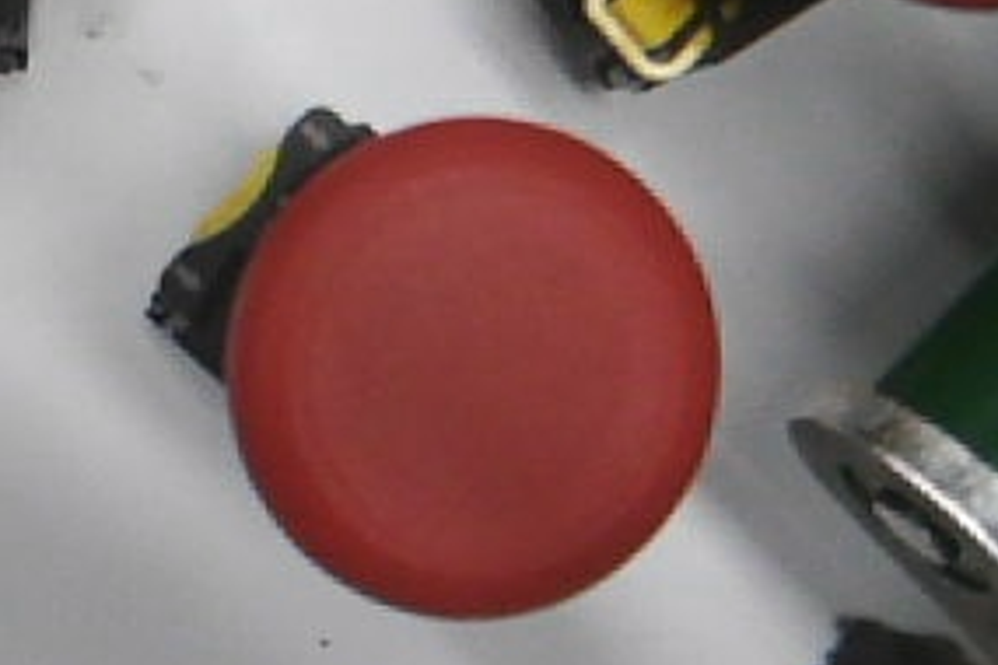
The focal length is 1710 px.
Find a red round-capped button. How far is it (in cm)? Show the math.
Pixel: (474, 341)
Endpoints: (472, 120), (472, 614)
Span in the image = 614 − 120 = 494 px
True span ≈ 3.7 cm
Depth = focal length × true span ÷ span in the image = 1710 × 3.7 ÷ 494 = 12.8 cm
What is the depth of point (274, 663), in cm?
20.3
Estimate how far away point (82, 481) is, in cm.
19.9
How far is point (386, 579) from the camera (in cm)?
12.9
